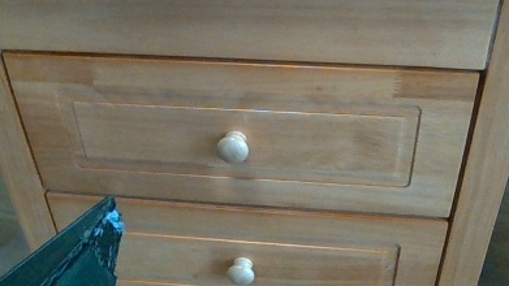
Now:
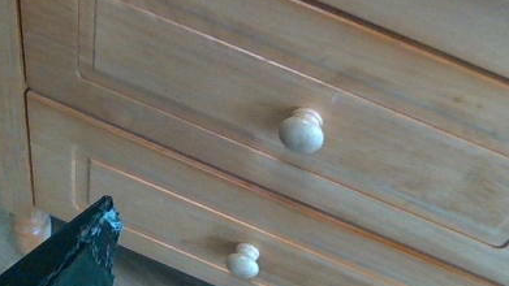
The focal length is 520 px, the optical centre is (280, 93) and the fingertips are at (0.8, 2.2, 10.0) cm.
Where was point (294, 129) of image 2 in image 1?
[225, 147]
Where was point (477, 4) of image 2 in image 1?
[295, 24]
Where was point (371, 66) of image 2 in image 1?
[257, 87]
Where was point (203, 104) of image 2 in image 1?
[166, 155]
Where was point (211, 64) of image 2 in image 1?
[160, 124]
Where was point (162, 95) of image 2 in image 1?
[137, 159]
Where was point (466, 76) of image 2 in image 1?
[315, 70]
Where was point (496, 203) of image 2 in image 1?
[384, 152]
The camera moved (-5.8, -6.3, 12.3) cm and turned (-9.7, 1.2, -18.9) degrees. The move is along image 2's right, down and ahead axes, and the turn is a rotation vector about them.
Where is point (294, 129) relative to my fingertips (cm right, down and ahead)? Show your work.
Same point in image 1: (225, 147)
Lens distortion: small
Without the rotation = (225, 147) rotated by (9.7, -1.2, 18.9) degrees = (214, 38)
Shift in y = 38 - 129 = -91 px
Pixels from centre = 38 - 93 = -55 px
Depth = (focal length * move down - pixels from centre * move ahead) / shift = (520 * (-6.3) - (-55) * 12.3) / (-91) = (-3276 - (-676.5)) / (-91) = -2599.5 / (-91) = 28.6 cm
Right of the camera = (x - centre x) * depth / focal length = (294 - 280) * 28.6 / 520 = 0.8 cm
Down from the camera = (y - centre y) * depth / focal length = (129 - 93) * 28.6 / 520 = 2.0 cm
From the fingertips = (right, down, depth) - fingertips = (0.8, 2.0, 28.6) - (0.8, 2.2, 10.0) = (0.0, -0.2, 18.6) cm
Between the fingers? no
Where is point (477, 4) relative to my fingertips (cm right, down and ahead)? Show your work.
Same point in image 1: (295, 24)
Lens distortion: small
Without the rotation = (295, 24) rotated by (9.7, -1.2, 18.9) degrees = (322, -60)
Shift in x = 322 - 477 = -155 px
Pixels from centre = 322 - 280 = 42 px
Depth = (focal length * move right - pixels from centre * move ahead) / shift = (520 * (-5.8) - 42 * 12.3) / (-155) = (-3016 - 516.6) / (-155) = -3532.6 / (-155) = 22.8 cm
Right of the camera = (x - centre x) * depth / focal length = (477 - 280) * 22.8 / 520 = 8.6 cm
Down from the camera = (y - centre y) * depth / focal length = (4 - 93) * 22.8 / 520 = -3.9 cm
From the fingertips = (right, down, depth) - fingertips = (8.6, -3.9, 22.8) - (0.8, 2.2, 10.0) = (7.8, -6.1, 12.8) cm
Between the fingers? no
